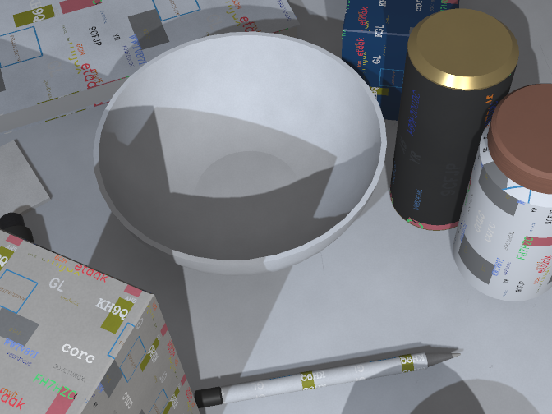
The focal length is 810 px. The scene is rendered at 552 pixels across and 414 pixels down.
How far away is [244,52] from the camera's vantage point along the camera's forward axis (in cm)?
50.6

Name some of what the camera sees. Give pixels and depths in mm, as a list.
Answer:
- can (447, 111): 390 mm
- bowl (240, 152): 519 mm
- jar (533, 189): 366 mm

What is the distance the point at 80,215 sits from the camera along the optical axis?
0.50 m

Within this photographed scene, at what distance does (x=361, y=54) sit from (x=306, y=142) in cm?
6.6

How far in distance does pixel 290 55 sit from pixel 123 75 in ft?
0.38

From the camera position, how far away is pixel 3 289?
0.29 meters

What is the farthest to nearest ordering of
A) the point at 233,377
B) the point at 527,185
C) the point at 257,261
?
the point at 233,377 → the point at 257,261 → the point at 527,185

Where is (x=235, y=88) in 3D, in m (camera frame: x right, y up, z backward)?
(-0.026, 0.076, -0.518)

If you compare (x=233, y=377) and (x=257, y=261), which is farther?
(x=233, y=377)

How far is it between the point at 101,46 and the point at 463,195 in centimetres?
26.8

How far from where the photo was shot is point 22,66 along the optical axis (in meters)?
0.55

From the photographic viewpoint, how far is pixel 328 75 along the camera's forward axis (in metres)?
0.49

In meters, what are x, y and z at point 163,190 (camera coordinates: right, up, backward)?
(-0.069, 0.010, -0.497)

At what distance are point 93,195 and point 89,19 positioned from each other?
5.48 inches

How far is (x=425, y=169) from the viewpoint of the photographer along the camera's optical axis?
0.43m

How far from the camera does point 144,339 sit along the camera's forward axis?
11.40 inches

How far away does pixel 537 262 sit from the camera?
0.41m
